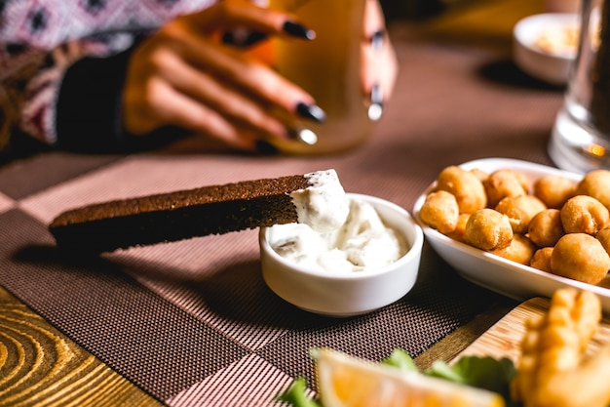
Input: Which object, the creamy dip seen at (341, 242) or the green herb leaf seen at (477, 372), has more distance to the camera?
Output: The farther one is the creamy dip.
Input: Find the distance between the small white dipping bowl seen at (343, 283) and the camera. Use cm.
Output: I'd say 45.8 cm.
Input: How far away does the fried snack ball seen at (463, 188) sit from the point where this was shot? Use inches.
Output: Somewhere near 20.0 in.
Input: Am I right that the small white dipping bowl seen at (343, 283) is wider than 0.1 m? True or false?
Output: false
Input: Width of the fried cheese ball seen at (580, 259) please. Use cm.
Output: 2.8 cm wide.
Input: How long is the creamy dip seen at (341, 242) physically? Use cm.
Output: It's about 6.6 cm long.
